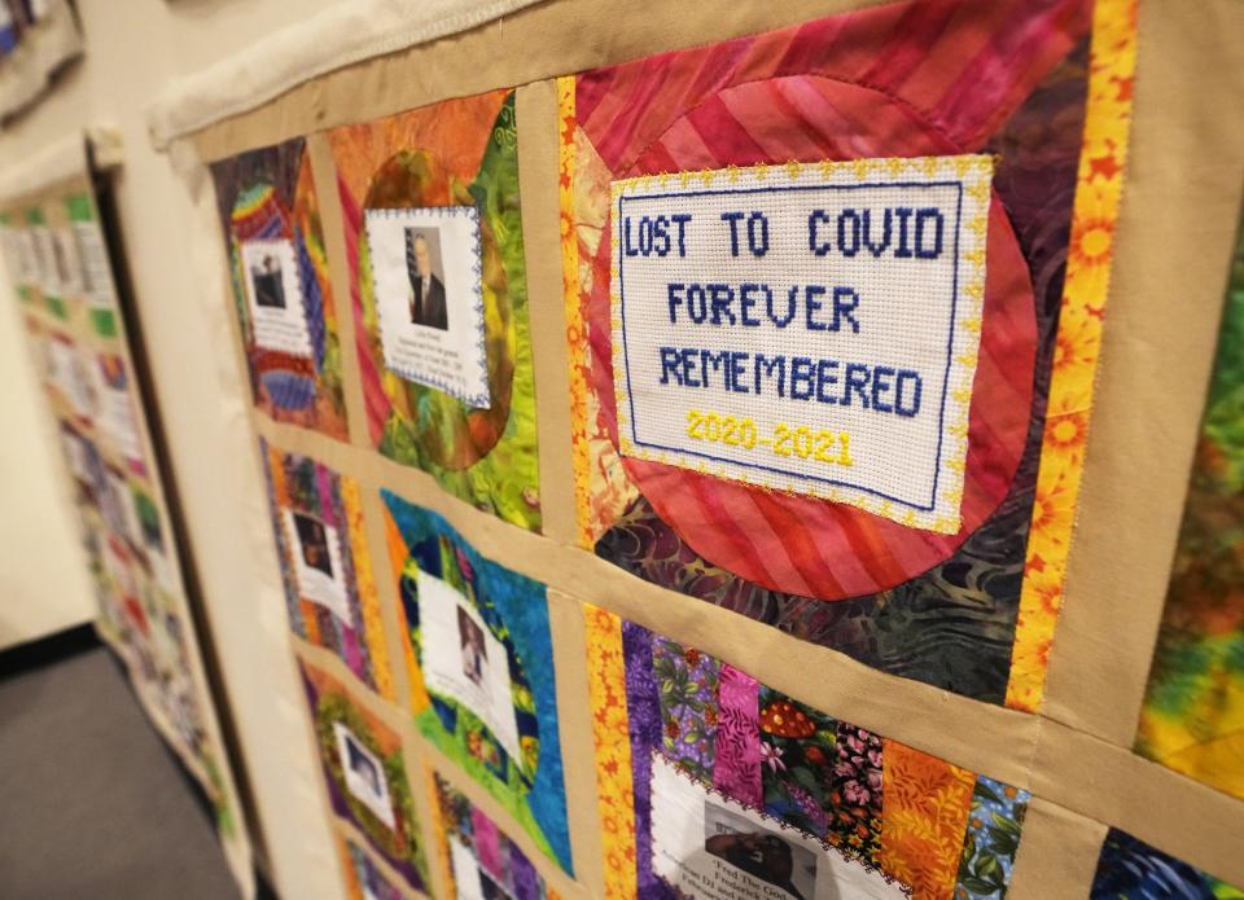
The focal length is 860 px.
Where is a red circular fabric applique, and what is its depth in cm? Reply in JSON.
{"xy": [814, 523], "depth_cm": 31.8}
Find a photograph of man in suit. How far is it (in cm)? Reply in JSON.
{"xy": [425, 281], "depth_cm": 46.5}
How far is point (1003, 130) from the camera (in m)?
0.24
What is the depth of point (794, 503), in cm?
32.2
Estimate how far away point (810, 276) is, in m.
0.29
